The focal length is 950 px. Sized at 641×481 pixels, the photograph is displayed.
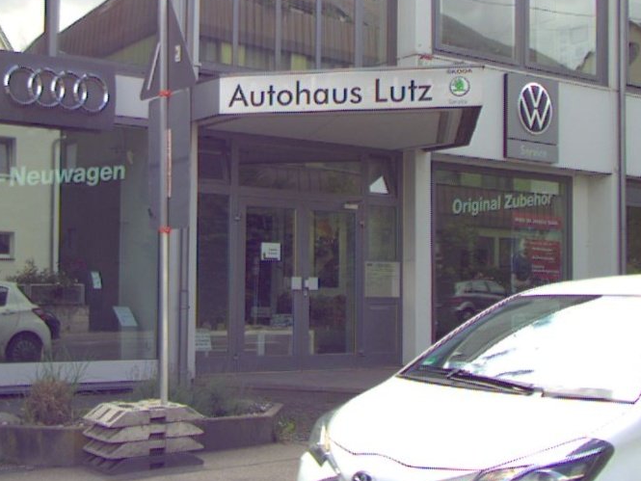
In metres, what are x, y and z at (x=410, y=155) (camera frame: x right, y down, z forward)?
(1.16, -1.11, 13.40)

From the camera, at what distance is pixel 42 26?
9.85m

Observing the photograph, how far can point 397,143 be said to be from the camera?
13477 millimetres

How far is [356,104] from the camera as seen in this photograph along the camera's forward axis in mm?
10733

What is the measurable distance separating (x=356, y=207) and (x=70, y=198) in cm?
963

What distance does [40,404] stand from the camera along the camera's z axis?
24.0 ft

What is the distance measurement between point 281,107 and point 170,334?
280 cm

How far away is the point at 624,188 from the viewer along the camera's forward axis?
16.7 meters

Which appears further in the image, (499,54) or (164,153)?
(499,54)

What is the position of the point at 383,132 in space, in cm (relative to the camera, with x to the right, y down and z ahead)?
(77, -136, 1282)

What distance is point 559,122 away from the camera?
50.8 feet

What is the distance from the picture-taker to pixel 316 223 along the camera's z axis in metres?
18.8

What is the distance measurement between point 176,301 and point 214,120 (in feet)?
7.41

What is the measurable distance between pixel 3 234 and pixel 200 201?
17.6 ft

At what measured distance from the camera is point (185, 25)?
1108cm

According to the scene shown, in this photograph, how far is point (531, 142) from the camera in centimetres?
1482

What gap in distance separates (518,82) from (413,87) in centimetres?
494

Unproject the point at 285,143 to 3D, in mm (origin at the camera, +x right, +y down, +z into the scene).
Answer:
(-580, -1440, 14828)

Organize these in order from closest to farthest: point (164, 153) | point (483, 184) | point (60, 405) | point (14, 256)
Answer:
point (164, 153) → point (60, 405) → point (483, 184) → point (14, 256)

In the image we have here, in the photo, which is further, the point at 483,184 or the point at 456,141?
the point at 483,184

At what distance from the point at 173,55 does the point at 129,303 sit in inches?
189

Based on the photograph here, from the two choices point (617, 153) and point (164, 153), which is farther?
point (617, 153)

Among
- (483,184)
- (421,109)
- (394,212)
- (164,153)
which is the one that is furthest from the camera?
(483,184)
